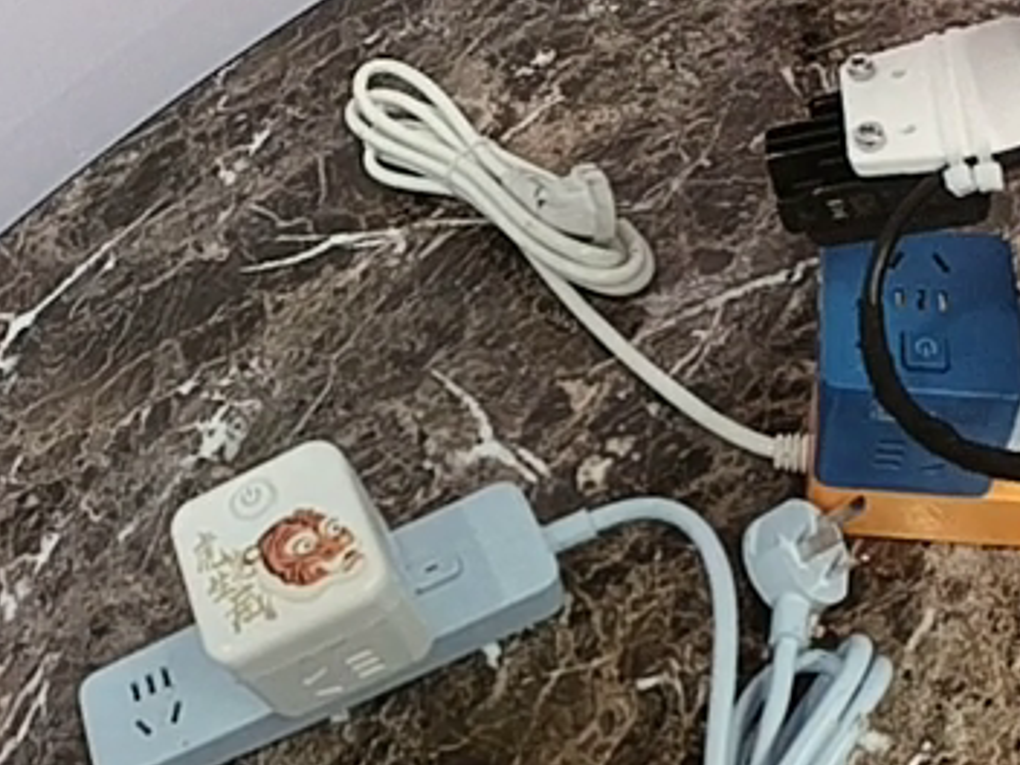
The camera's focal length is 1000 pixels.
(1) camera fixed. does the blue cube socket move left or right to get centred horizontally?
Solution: left
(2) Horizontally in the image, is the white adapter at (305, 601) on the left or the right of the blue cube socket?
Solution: left
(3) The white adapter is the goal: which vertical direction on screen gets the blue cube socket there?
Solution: down
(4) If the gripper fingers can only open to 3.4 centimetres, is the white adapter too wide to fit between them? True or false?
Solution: true
